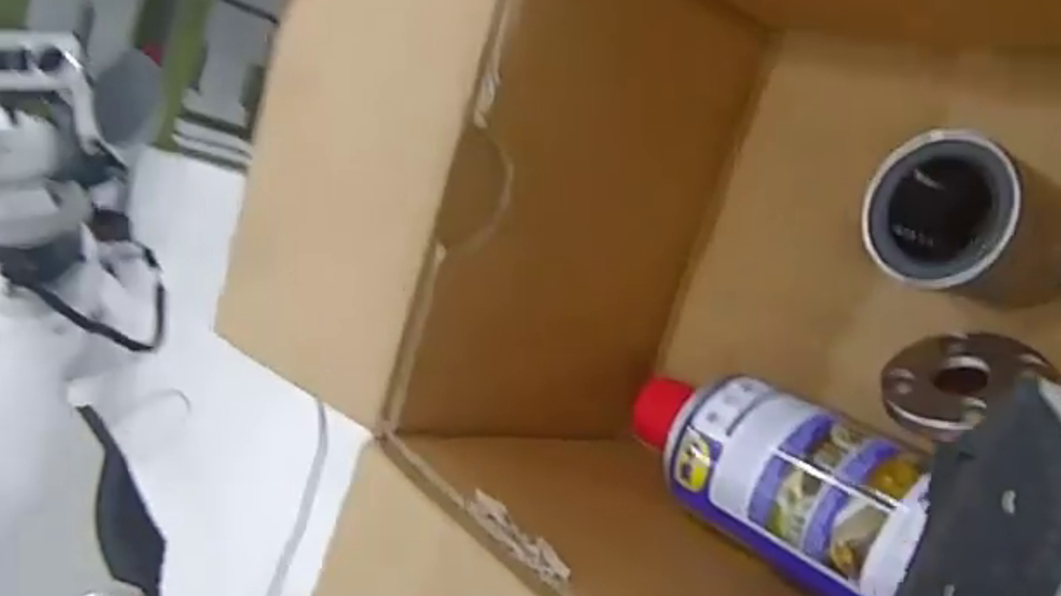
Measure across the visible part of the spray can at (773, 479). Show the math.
Physical size ≈ 6.2 cm
Edge pixels: (744, 544), (809, 401)
Size in pixels = √((809 - 744)² + (544 - 401)²) = 157 px
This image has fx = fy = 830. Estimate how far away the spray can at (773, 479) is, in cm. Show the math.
Depth = focal length · physical size / size in pixels = 830 · 6.2 / 157 = 32.8 cm
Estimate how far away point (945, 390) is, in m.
0.304
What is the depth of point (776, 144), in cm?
39.4
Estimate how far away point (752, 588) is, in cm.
31.3
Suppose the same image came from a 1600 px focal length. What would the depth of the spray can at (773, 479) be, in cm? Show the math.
Depth = focal length · physical size / size in pixels = 1600 · 6.2 / 157 = 63.2 cm
